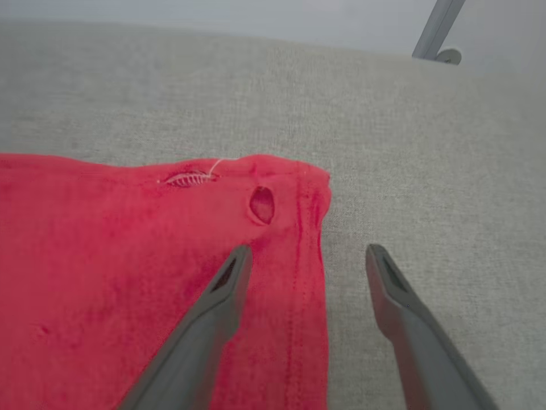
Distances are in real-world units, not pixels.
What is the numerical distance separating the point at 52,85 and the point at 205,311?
0.648 ft

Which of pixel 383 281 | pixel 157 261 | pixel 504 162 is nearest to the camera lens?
pixel 383 281

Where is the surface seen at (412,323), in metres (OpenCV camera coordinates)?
(0.037, 0.032, 0.071)

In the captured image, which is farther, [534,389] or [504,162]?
[504,162]

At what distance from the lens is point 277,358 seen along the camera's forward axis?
0.364 feet

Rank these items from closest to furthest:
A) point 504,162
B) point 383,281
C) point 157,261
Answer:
point 383,281, point 157,261, point 504,162

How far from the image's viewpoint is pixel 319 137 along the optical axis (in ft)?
0.581

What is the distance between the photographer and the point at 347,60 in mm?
220

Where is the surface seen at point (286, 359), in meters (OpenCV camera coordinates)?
(0.005, 0.062, 0.111)

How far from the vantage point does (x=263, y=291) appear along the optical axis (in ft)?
0.396

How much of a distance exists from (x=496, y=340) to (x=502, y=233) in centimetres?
6.3

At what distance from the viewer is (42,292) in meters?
0.117

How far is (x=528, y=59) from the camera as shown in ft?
1.313

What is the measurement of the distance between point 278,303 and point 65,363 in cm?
8.2

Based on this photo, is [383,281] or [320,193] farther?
[320,193]

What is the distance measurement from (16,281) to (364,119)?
0.658 feet

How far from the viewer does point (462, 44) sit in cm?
39.0

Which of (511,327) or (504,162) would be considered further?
(504,162)

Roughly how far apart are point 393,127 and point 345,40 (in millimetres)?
268

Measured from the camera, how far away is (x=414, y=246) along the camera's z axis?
0.477 feet

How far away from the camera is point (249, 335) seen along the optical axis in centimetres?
11.4

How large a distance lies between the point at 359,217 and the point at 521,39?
472mm

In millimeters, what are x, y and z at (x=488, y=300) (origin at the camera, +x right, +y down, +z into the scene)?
(112, 50, 133)
